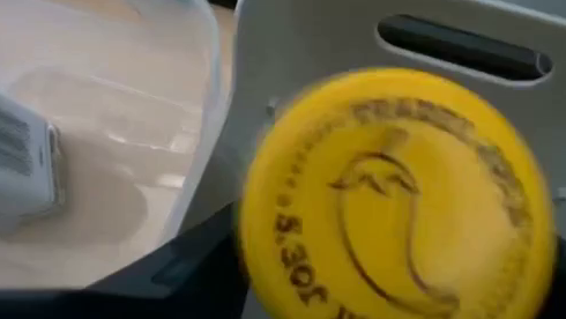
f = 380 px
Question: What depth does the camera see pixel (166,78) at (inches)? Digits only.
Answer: 7.8

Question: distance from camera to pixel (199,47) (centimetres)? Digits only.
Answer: 20.4

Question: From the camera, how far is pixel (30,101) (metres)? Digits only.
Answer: 0.197

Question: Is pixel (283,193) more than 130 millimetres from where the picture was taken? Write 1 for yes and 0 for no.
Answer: 0

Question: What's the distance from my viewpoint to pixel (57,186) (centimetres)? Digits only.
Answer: 17.7

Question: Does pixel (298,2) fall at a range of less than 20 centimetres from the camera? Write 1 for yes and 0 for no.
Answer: 1

